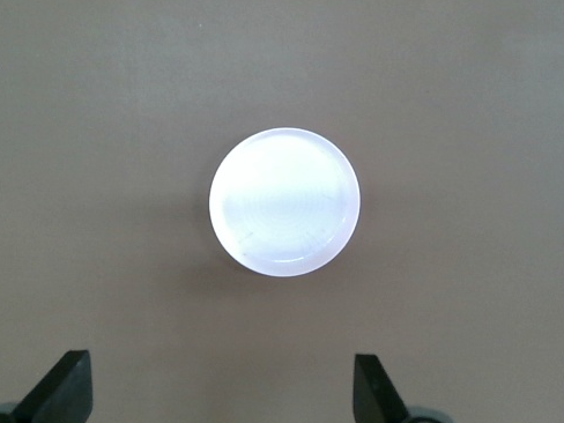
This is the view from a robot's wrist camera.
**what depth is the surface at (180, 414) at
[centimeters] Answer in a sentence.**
The range from the camera to the surface at (180, 414) is 60.8cm.

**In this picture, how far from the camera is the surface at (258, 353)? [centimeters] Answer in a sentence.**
The distance from the camera to the surface at (258, 353) is 60.3cm.

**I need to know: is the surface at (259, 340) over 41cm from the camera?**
Yes

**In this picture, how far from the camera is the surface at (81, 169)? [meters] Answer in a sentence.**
The distance from the camera to the surface at (81, 169) is 0.531m.

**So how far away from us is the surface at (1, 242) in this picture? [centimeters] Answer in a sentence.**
Looking through the camera, the surface at (1, 242) is about 53.6cm away.

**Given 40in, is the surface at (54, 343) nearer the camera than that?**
Yes

